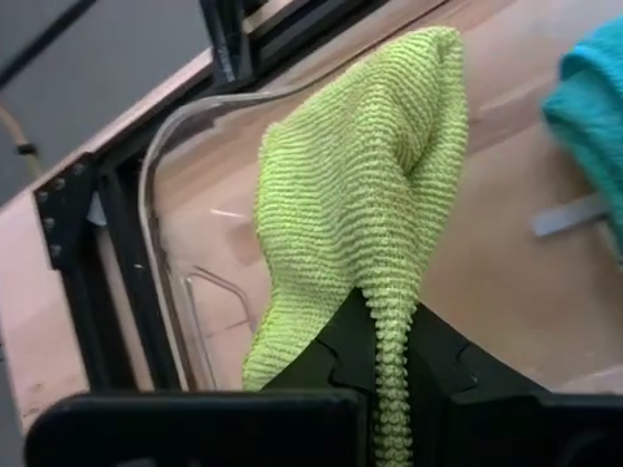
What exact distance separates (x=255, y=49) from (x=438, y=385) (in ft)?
0.806

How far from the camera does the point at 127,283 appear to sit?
0.304 m

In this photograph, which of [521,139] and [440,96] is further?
[521,139]

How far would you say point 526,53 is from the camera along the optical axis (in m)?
0.199

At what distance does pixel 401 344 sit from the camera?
3.01 inches

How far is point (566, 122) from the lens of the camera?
16.2cm

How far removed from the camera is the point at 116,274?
316 mm

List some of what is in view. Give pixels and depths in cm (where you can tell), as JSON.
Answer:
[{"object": "folded lime green towel", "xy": [358, 195], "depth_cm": 9.7}, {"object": "clear tray", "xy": [157, 156]}]

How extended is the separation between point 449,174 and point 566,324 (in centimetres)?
13.7

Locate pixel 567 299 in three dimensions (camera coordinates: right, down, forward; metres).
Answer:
(0.123, 0.031, 0.191)

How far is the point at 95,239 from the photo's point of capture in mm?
320

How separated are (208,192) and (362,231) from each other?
207mm

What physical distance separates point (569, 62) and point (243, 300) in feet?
0.701

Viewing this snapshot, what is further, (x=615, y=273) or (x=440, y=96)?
(x=615, y=273)

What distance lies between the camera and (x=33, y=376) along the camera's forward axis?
0.359 m

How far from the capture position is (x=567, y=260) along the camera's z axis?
0.625ft

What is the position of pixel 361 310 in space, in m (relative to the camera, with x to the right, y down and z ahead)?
(0.011, 0.016, 0.087)

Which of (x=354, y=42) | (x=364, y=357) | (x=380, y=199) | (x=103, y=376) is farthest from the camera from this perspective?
(x=103, y=376)
